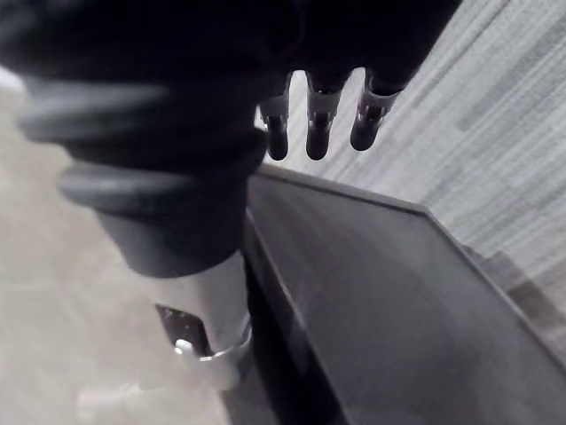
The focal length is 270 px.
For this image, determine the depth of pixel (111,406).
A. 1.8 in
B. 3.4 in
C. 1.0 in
B
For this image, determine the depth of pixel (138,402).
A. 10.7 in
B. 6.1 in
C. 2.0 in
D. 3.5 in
D
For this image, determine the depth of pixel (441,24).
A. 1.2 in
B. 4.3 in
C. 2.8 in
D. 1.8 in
C
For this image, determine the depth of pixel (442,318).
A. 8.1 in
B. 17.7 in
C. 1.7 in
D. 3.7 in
A
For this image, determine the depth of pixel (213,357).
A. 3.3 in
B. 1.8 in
A
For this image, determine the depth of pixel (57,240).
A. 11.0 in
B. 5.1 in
B
